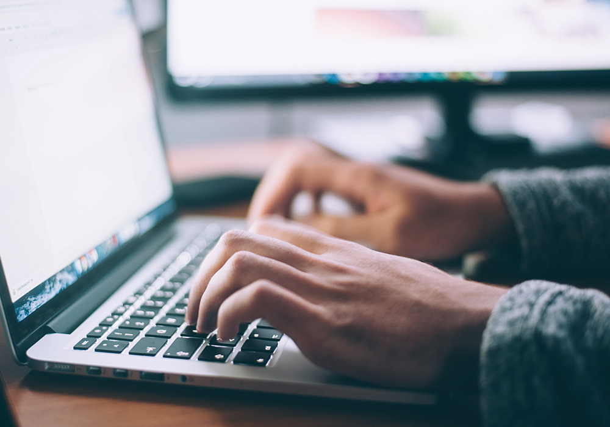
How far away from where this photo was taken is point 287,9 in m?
0.70

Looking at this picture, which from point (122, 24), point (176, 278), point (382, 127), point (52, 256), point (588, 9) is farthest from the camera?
point (382, 127)

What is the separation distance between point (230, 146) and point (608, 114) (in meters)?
1.09

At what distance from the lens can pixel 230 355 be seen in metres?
0.32

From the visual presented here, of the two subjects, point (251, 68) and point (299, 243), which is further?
point (251, 68)

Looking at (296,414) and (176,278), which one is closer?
(296,414)

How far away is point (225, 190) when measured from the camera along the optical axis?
2.34 feet

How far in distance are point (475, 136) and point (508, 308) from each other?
60cm

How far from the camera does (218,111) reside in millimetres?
1193

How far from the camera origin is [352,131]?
95 centimetres

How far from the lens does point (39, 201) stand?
1.18 ft

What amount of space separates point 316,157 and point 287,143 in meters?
0.49

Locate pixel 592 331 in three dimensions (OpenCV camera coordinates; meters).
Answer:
(0.18, 0.07, 0.29)

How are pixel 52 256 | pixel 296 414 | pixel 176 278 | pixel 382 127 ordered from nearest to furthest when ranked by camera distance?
pixel 296 414 < pixel 52 256 < pixel 176 278 < pixel 382 127

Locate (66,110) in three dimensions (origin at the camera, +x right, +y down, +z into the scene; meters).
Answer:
(-0.21, -0.09, 0.42)

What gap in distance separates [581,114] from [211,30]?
113cm

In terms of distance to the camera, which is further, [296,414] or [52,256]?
[52,256]

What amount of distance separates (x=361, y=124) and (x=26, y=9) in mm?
719

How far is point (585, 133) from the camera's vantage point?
890mm

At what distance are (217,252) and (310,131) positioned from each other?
95cm

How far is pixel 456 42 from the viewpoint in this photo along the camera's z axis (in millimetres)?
729

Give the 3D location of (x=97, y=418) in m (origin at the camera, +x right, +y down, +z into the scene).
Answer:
(-0.13, 0.13, 0.29)

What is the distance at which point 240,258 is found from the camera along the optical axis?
31cm
